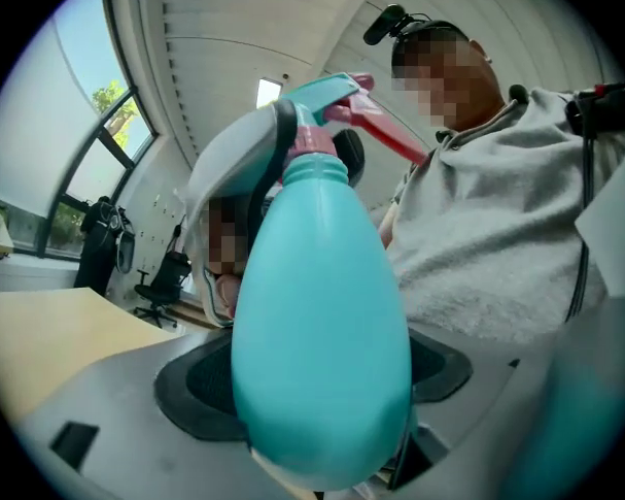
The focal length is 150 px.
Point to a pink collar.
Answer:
(313,141)

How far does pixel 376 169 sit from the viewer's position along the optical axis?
2097 millimetres

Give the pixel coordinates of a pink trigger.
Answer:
(386,130)

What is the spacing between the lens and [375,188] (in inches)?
98.11

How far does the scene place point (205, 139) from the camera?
2139 millimetres

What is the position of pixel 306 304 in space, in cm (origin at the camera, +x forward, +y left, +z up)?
(7.2, 0.3, -2.6)

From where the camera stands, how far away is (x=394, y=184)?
2.250 m

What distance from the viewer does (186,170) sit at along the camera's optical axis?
2.617 m

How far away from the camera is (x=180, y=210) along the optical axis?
7.785ft

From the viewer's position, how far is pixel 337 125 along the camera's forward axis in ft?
5.029

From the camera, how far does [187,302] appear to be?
2397 millimetres
